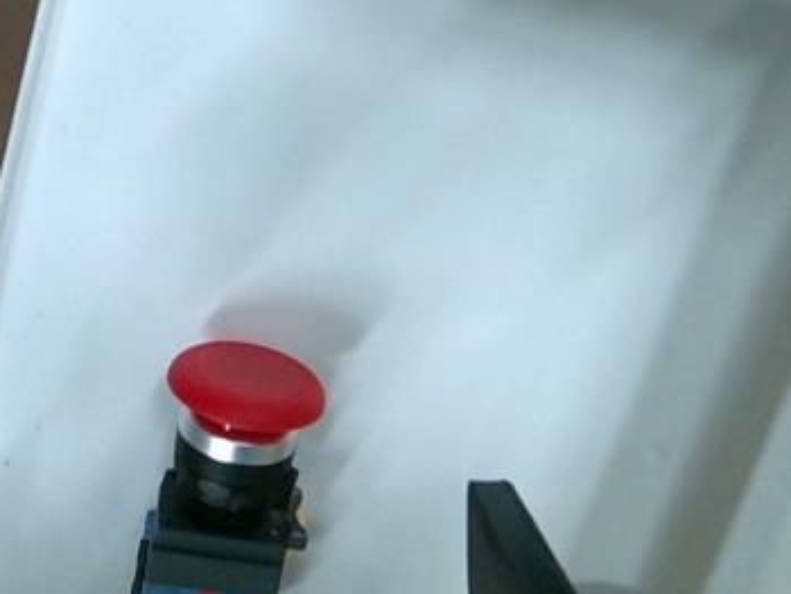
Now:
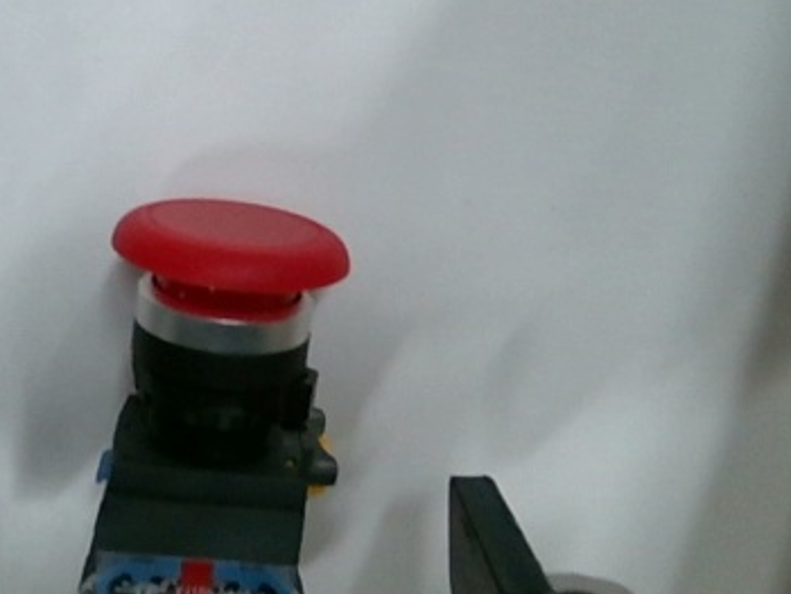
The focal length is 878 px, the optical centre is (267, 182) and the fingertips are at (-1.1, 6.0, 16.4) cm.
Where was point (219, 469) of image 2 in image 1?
[228, 535]
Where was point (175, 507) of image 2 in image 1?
[197, 558]
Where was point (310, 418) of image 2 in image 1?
[291, 500]
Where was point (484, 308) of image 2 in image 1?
[418, 430]
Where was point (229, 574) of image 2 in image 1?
out of view
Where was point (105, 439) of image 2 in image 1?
[150, 500]
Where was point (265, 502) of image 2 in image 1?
[257, 560]
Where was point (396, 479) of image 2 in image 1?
[347, 545]
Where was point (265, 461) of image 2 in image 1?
[259, 529]
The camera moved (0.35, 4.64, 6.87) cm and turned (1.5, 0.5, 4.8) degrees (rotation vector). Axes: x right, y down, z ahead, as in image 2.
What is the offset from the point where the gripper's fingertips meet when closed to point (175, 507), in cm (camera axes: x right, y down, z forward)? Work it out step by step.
Match in image 1: (197, 558)
Lens distortion: small
Without the rotation = (197, 558) rotated by (-1.5, -0.5, -4.8) degrees = (222, 591)
Shift in y = 591 - 507 = 84 px
Pixels from centre = 591 - 182 = 409 px
Depth = (focal length × move down - pixels from centre × move ahead) / shift = (878 × 4.64 - 409 × 6.87) / 84 = (4073.92 - 2809.83) / 84 = 1264.09 / 84 = 15.0 cm
Right of the camera = (x - centre x) × depth / focal length = (175 - 267) × 15.0 / 878 = -1.6 cm
Down from the camera = (y - centre y) × depth / focal length = (507 - 182) × 15.0 / 878 = 5.6 cm
Offset = (right, down, depth) - fingertips = (-1.6, 5.6, 15.0) - (-1.1, 6.0, 16.4) = (-0.5, -0.4, -1.4) cm
Would closing now pinch that exact spot? yes
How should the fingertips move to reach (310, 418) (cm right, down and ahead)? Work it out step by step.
Match in image 1: (291, 500)
Lens distortion: small
Without the rotation = (291, 500) rotated by (-1.5, -0.5, -4.8) degrees = (311, 523)
Shift in y = 523 - 418 = 105 px
Pixels from centre = 523 - 182 = 341 px
Depth = (focal length × move down - pixels from centre × move ahead) / shift = (878 × 4.64 - 341 × 6.87) / 105 = (4073.92 - 2342.67) / 105 = 1731.25 / 105 = 16.5 cm
Right of the camera = (x - centre x) × depth / focal length = (310 - 267) × 16.5 / 878 = 0.8 cm
Down from the camera = (y - centre y) × depth / focal length = (418 - 182) × 16.5 / 878 = 4.4 cm
Offset = (right, down, depth) - fingertips = (0.8, 4.4, 16.5) - (-1.1, 6.0, 16.4) = (1.9, -1.6, 0.1) cm
Would closing now pinch that exact spot? maybe
